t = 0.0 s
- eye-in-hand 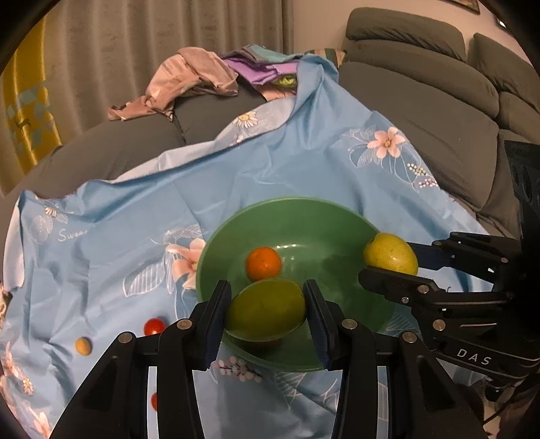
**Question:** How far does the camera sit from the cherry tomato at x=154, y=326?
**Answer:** ~20.2 centimetres

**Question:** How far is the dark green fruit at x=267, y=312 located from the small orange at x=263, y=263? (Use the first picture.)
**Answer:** ~15.7 centimetres

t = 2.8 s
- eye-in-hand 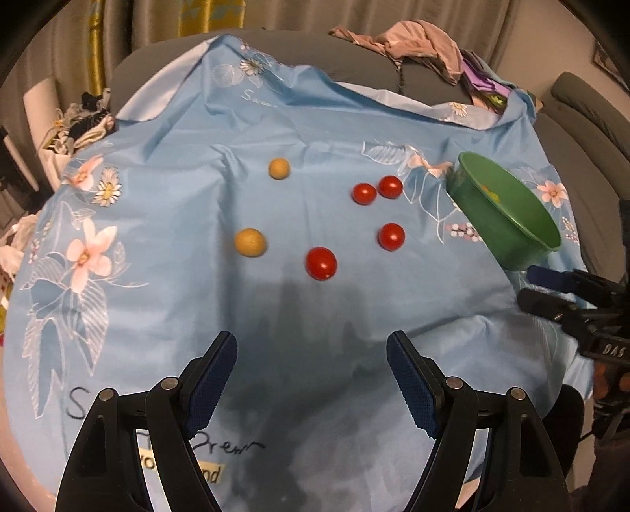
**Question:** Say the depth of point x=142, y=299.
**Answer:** ~16.8 centimetres

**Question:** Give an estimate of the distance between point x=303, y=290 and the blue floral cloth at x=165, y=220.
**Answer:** ~16.4 centimetres

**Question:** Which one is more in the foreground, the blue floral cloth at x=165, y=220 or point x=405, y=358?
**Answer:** point x=405, y=358

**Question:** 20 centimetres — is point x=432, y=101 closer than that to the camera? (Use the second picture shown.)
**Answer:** no

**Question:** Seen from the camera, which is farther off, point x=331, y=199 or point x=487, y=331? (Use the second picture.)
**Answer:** point x=331, y=199

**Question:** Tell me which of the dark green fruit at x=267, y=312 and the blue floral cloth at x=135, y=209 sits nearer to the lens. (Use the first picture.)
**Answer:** the dark green fruit

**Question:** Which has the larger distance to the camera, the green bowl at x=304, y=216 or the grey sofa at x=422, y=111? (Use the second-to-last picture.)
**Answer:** the grey sofa

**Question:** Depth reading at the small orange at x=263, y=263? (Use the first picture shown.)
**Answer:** ~24.9 centimetres

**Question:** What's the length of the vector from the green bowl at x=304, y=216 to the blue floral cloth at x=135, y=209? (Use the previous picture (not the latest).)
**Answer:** ~37.0 centimetres

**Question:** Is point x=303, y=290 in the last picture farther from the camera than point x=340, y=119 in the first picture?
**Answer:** no

